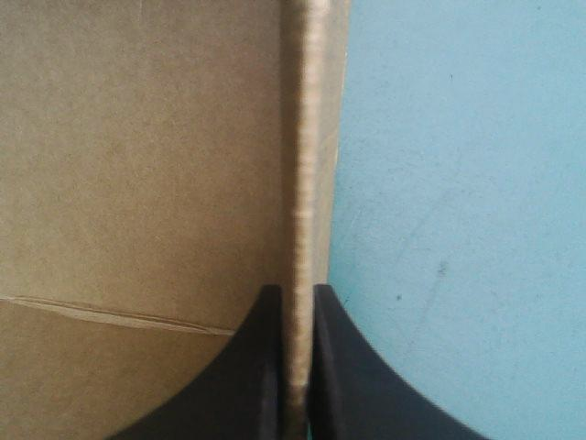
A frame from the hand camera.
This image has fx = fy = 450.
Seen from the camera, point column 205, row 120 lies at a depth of 17.0 cm.
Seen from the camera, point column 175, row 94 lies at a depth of 16.9 cm.
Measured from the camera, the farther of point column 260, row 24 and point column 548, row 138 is point column 548, row 138.
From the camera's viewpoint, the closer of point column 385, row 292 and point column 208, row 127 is point column 208, row 127.
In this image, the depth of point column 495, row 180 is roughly 33.6 cm.
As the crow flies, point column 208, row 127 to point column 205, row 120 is 0.3 cm.
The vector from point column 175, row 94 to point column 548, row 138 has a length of 28.9 cm.
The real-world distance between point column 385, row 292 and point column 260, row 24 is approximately 22.7 cm.
